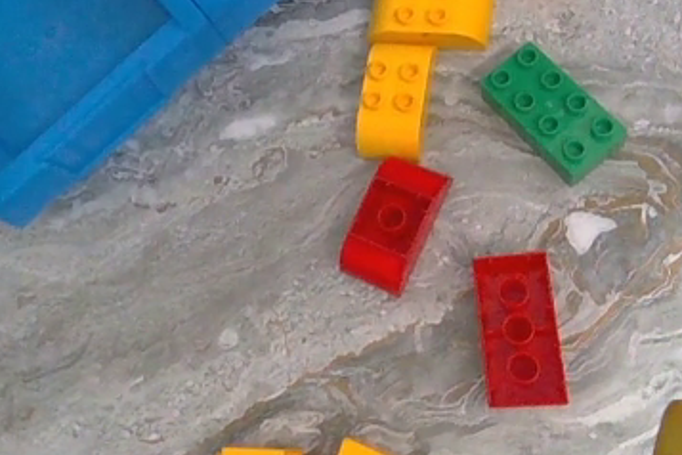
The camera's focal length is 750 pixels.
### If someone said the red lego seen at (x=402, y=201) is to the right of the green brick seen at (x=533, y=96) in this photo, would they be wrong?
Yes

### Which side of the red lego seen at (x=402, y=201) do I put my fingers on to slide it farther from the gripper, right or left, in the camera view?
Left

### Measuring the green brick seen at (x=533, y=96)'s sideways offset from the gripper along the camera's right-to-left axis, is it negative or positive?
Negative

